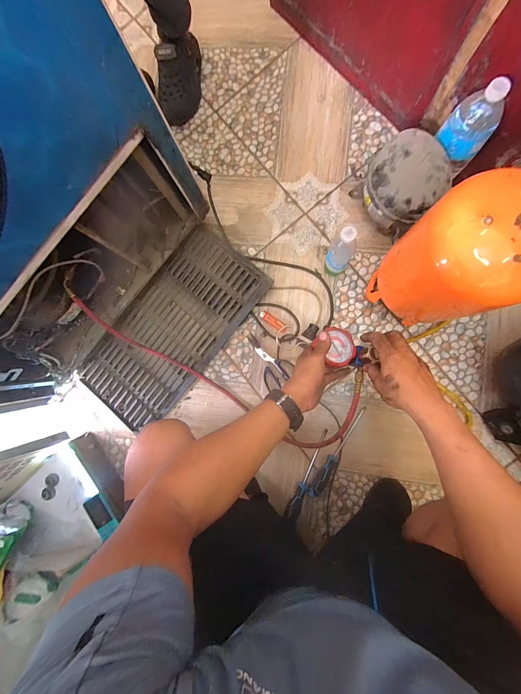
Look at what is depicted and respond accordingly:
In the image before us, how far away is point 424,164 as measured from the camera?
0.514 m

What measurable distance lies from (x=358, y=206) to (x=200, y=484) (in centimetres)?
72.0

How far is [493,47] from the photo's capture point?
439 millimetres

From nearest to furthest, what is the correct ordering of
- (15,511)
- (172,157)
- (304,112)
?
(172,157)
(15,511)
(304,112)

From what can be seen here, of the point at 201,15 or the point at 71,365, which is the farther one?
the point at 201,15

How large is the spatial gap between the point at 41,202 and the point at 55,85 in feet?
0.427

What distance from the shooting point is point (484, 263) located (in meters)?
0.346

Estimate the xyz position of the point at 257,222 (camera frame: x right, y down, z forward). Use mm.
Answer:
(-9, -339, 728)

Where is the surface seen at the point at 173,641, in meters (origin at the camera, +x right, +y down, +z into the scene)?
(-0.058, 0.196, 0.178)

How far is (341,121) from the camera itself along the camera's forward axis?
714 millimetres

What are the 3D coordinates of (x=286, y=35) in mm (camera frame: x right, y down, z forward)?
(73, -859, 739)

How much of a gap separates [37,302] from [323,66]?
3.033ft

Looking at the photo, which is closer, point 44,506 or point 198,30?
point 44,506

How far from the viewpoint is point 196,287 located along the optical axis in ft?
2.339

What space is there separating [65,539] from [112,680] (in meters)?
0.638

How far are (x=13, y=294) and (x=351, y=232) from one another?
1.923ft

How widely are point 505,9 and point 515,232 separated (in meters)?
0.379

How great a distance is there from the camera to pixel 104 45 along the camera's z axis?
299 mm

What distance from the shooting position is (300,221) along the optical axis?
715mm

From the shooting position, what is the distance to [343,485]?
675 millimetres

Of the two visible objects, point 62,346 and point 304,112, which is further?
point 304,112

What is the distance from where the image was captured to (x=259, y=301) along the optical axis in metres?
0.714

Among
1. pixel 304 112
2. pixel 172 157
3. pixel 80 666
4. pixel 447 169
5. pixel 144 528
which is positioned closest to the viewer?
pixel 80 666
